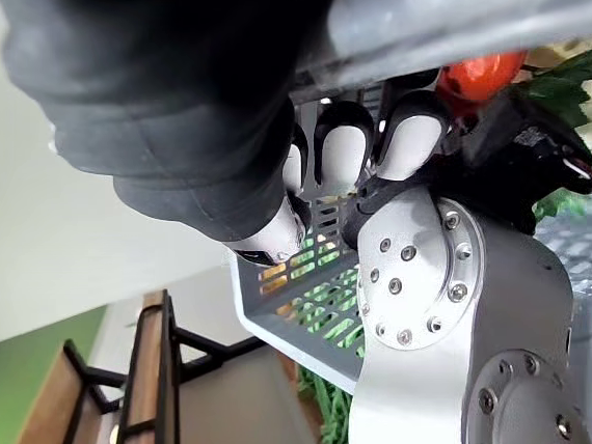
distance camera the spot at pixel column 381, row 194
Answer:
About 17.9 cm from the camera.
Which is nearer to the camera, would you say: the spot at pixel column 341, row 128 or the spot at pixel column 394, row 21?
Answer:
The spot at pixel column 394, row 21 is closest.
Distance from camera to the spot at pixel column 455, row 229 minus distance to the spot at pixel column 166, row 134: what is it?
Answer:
9.0 cm more distance.
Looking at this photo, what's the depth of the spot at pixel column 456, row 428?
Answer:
I'd say 10.6 cm.
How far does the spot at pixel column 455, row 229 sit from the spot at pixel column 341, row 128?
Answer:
approx 7.9 cm
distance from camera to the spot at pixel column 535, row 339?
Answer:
Looks like 13.1 cm.
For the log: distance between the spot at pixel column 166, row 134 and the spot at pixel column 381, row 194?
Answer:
Looks like 14.5 cm.
